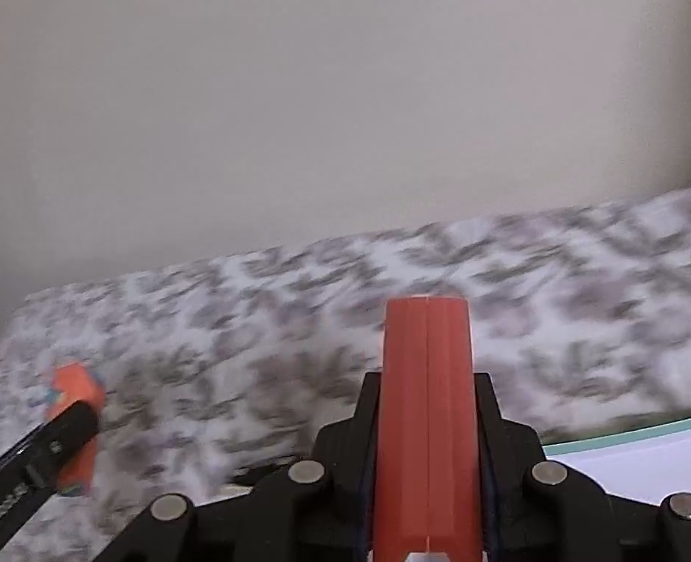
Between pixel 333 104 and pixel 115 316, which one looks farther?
pixel 115 316

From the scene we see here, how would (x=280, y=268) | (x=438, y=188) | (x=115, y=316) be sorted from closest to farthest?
(x=438, y=188) < (x=280, y=268) < (x=115, y=316)

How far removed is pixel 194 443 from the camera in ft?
1.37

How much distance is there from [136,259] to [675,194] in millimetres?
771

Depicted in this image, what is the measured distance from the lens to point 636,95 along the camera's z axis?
374mm

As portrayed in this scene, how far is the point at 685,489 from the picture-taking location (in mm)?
227

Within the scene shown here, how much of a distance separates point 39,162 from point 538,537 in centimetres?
78.6

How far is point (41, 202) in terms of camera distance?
0.66m

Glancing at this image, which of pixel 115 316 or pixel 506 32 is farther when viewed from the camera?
pixel 115 316

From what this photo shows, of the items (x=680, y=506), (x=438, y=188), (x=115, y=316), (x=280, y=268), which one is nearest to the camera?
(x=680, y=506)

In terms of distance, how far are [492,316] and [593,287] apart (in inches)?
3.96

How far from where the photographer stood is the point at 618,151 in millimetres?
421

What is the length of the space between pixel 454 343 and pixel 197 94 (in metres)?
0.49

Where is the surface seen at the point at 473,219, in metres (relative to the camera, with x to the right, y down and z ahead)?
(0.143, -0.070, 0.495)

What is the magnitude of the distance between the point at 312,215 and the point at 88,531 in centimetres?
46.2

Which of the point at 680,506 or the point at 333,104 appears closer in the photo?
the point at 680,506

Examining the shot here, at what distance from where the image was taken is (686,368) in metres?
0.29

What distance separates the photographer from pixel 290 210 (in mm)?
564

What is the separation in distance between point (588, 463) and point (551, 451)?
0.112 ft

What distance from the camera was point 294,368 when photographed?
442mm

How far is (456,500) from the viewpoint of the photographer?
0.260 feet

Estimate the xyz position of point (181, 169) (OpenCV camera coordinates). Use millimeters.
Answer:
(-217, -141, 557)

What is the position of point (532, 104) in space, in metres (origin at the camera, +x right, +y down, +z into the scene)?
(0.185, -0.181, 0.411)
